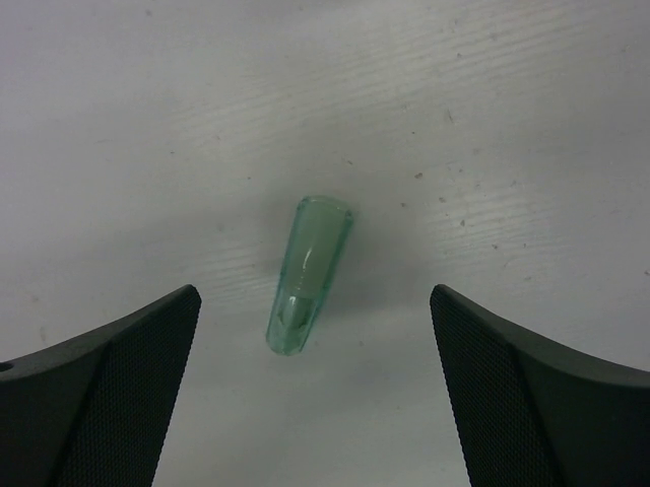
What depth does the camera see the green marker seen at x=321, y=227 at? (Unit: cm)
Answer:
18.1 cm
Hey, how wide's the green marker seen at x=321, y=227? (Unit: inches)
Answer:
1.0 in
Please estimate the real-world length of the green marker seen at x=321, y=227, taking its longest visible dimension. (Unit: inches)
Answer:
3.3 in
